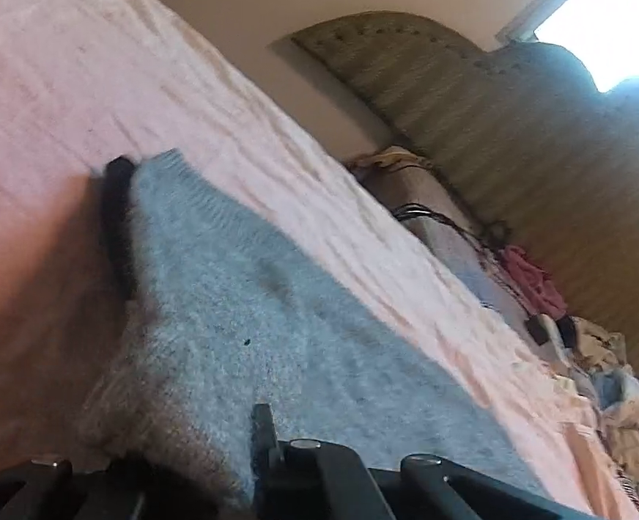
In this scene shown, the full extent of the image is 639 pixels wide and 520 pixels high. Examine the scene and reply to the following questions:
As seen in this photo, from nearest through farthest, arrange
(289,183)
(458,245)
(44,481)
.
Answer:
(44,481)
(289,183)
(458,245)

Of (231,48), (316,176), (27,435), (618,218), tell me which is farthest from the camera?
(618,218)

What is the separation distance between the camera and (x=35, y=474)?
78mm

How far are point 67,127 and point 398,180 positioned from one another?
105.6 centimetres

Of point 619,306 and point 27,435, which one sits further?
point 619,306

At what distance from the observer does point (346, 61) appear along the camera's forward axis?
1323 millimetres

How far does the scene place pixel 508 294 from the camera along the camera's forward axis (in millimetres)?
1265

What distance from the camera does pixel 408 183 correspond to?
1.261 metres

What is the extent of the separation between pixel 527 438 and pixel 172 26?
0.608 metres

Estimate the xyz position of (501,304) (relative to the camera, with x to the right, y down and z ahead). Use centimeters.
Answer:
(39.3, 8.9, 113.1)

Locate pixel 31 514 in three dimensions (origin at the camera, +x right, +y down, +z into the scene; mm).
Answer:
(-41, 38, 66)

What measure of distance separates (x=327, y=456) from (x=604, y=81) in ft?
5.523

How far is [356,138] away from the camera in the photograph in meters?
1.455

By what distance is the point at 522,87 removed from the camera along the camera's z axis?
137.5 cm

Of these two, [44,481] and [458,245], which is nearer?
[44,481]

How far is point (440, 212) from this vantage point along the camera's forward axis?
47.04 inches

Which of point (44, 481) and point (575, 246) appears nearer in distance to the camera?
point (44, 481)

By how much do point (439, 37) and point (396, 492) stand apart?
4.533ft

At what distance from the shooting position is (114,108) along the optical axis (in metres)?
0.341

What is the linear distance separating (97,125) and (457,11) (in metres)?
1.236

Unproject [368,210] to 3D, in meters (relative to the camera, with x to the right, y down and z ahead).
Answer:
(0.058, -0.058, 0.643)

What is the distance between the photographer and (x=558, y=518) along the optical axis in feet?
0.242

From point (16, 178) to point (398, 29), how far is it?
1.236 metres
